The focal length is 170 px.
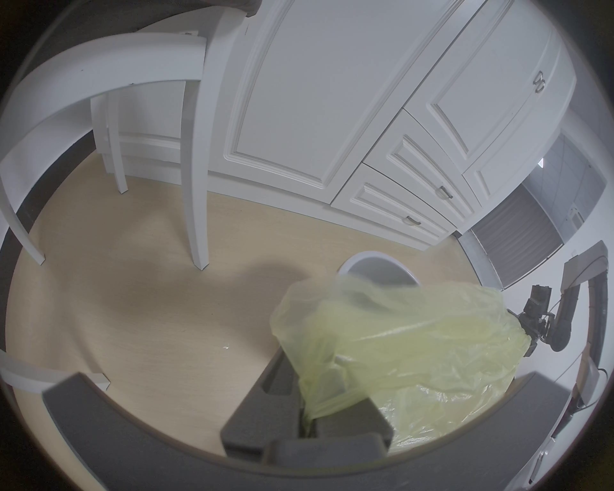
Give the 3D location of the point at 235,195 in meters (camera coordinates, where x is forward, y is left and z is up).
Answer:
(0.490, 0.228, 0.162)

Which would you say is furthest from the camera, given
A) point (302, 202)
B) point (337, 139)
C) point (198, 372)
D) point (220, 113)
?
point (302, 202)

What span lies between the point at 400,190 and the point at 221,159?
22.51 inches

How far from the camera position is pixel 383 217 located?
2.060 feet

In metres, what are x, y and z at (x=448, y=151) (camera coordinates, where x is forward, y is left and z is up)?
(0.384, -0.456, 0.303)

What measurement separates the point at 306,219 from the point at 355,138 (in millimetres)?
312

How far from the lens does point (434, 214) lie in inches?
25.02

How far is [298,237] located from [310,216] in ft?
0.410

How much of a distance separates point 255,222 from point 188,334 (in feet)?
1.126

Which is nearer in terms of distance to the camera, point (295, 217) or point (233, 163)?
point (233, 163)

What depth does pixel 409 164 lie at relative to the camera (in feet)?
1.404

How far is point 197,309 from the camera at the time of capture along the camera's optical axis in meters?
0.284

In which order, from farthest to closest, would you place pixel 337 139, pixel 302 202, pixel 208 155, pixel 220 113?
pixel 302 202 > pixel 337 139 > pixel 220 113 > pixel 208 155

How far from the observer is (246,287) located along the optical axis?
1.181ft

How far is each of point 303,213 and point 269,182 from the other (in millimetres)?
176

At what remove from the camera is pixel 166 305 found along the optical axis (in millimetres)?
256

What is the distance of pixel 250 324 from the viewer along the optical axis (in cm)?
31.6

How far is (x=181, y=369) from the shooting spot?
0.208 m

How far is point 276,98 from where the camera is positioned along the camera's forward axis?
10.98 inches

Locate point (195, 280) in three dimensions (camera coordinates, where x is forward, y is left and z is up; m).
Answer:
(0.313, 0.240, -0.075)

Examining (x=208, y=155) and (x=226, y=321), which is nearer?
(x=208, y=155)

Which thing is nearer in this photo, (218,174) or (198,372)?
(198,372)

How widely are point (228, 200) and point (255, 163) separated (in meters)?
0.152
